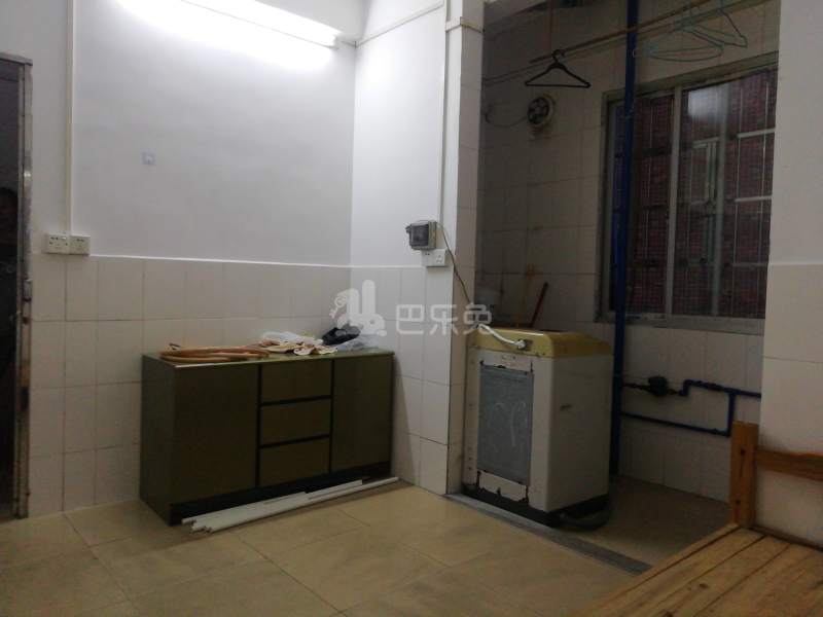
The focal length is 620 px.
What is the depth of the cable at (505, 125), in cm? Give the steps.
Opposite edges: (482, 116), (526, 121)
Physical size ≈ 31.1 cm
Size in the image = √((526 - 482)² + (121 - 116)²) = 44 px
Distance from the camera = focal length · physical size / size in the image = 620 · 31.1 / 44 = 438.2 cm
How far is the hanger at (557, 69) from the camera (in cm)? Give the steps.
Opposite edges: (524, 83), (590, 83)
Physical size ≈ 40.1 cm
Size in the image = 590 - 524 = 66 px
Distance from the camera = focal length · physical size / size in the image = 620 · 40.1 / 66 = 376.7 cm
